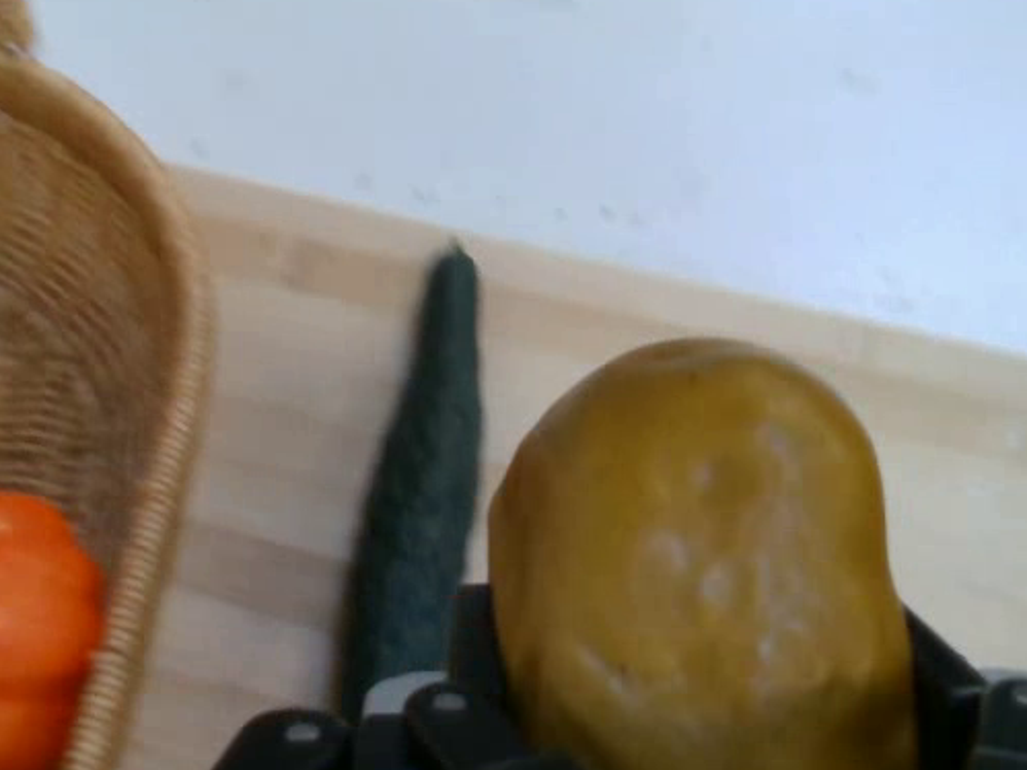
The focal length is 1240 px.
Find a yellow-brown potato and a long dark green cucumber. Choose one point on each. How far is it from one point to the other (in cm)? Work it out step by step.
Yellow-brown potato: pixel (702, 631), depth ≈ 14.2 cm
Long dark green cucumber: pixel (406, 573), depth ≈ 34.9 cm
Difference across the image ≈ 4.3 cm
Depth difference = 34.9 - 14.2 = 20.7 cm
Straight-line distance = √(difference across the image² + depth difference²) = √(4.3² + 20.7²) = 21.1 cm
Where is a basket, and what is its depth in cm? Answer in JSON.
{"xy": [3, 332], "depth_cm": 42.2}
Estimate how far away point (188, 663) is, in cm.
37.1
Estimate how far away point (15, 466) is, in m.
0.397
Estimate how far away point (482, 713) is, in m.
0.132
